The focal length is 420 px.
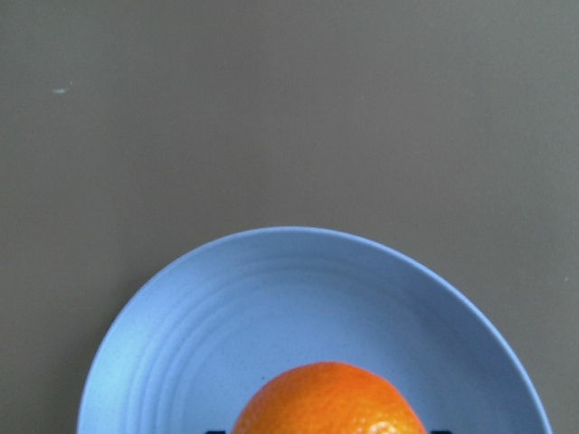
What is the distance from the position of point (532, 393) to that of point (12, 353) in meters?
0.292

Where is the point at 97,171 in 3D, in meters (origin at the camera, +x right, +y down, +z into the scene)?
(-0.120, -0.027, 0.259)

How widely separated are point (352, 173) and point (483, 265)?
0.081m

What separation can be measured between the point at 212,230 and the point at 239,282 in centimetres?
3.9

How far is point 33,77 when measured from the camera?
0.275 m

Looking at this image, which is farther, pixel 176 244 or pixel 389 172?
pixel 176 244

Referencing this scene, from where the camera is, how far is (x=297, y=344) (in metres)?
0.220

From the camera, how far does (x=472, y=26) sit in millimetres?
218

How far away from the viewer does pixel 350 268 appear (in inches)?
8.16

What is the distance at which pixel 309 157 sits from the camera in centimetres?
23.2

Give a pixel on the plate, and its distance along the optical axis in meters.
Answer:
(270,307), 0.223 meters

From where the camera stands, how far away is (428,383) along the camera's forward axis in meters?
0.203

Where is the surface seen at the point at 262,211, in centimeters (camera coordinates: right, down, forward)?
(-1.6, -0.3, 23.5)

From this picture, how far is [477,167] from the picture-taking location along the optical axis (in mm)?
213

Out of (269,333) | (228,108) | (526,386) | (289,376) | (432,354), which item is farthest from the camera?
(228,108)

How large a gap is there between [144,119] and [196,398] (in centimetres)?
16.5

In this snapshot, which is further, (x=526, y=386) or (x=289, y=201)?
(x=289, y=201)

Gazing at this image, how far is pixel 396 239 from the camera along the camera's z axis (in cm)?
21.8
